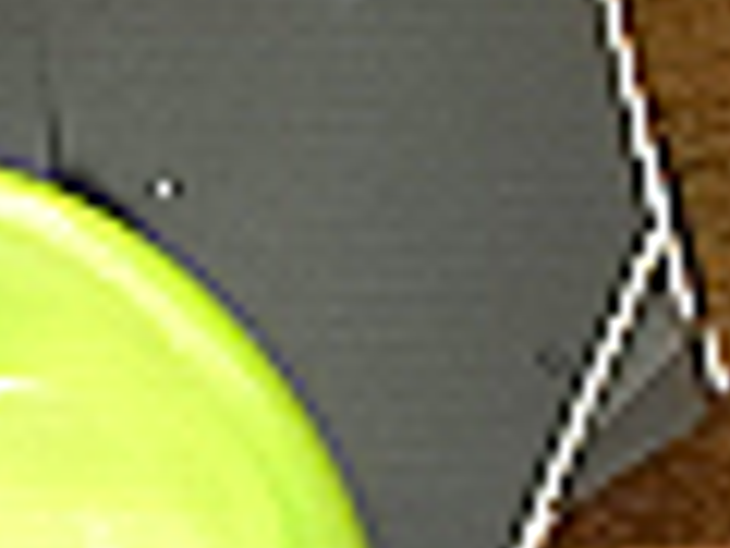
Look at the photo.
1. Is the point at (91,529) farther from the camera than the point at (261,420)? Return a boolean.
true
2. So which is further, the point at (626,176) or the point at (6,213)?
point at (626,176)
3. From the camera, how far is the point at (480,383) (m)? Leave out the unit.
0.413
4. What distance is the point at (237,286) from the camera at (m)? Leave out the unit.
0.435
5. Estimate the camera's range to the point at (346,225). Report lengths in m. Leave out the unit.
0.430
